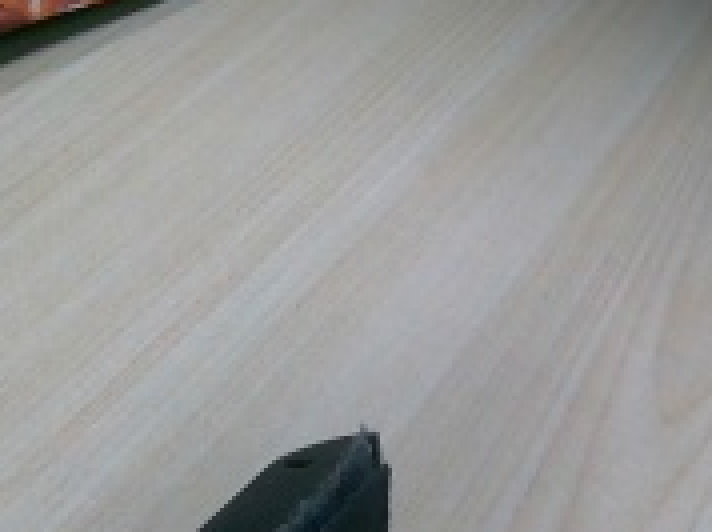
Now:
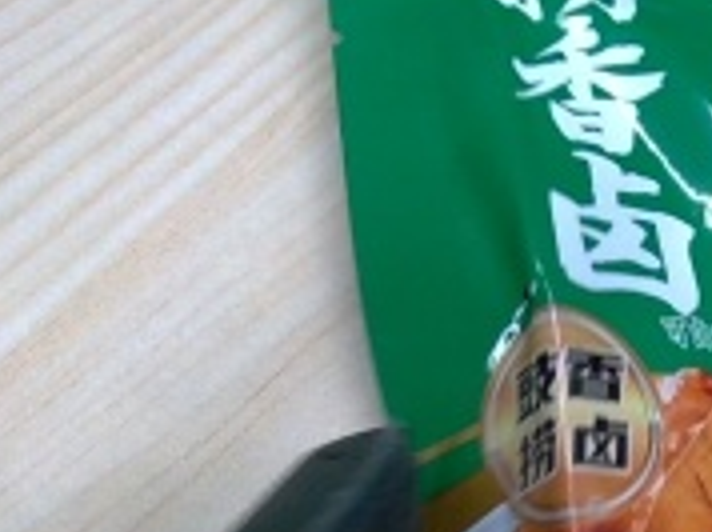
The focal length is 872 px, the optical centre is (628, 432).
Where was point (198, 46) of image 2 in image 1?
out of view
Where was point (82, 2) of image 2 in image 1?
out of view
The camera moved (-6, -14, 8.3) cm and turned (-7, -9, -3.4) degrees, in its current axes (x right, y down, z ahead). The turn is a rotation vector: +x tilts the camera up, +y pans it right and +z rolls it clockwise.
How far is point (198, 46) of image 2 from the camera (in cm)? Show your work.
Match in image 1: out of view, so can't triangulate
Estimated depth ≈ 13.8 cm
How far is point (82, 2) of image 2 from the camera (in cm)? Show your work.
Match in image 1: out of view, so can't triangulate
Estimated depth ≈ 14.0 cm
